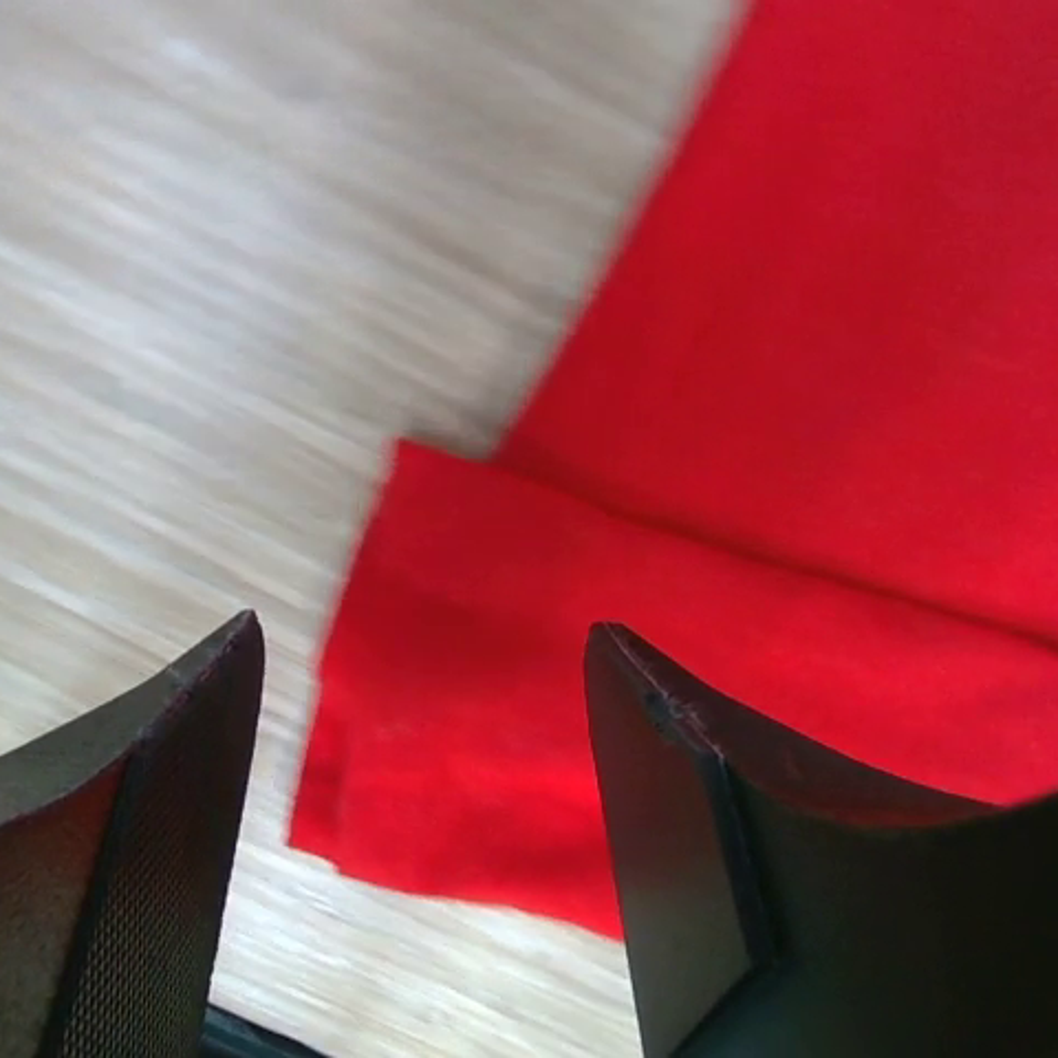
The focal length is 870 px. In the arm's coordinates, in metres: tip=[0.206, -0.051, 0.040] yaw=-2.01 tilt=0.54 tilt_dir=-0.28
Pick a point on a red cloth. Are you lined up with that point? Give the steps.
Red cloth: at (832, 446)
Where the gripper would land: (445, 569)
Offset right in the picture ≈ 0.073 m
Offset up in the picture ≈ 0.029 m
Picture right, in the arm's axes = (cos(yaw), sin(yaw)) = (cos(-2.01), sin(-2.01)) = (-0.425, -0.905)
Picture up, in the arm's axes = (-sin(yaw), cos(yaw)) = (0.905, -0.425)
Move = offset right × picture right + offset up × picture up = 0.073 × (-0.425, -0.905) + 0.029 × (0.905, -0.425) = (-0.005, -0.078) m
New position = tip + move = (0.206, -0.051) + (-0.005, -0.078) = (0.201, -0.129) m
Distance to move = √((-0.005)² + (-0.078)²) = 0.078 m
Lined up (within 0.02 m)? 0.078 ≥ 0.02, so no
